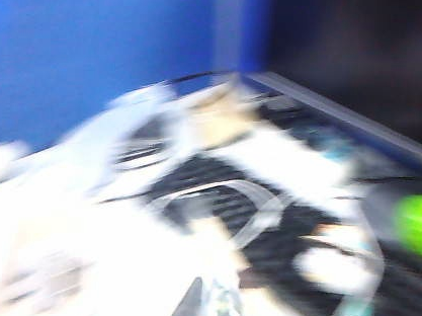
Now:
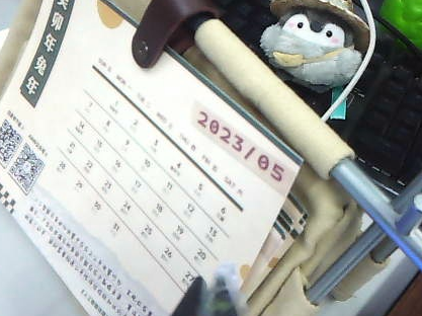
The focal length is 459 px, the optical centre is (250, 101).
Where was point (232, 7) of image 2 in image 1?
[301, 233]
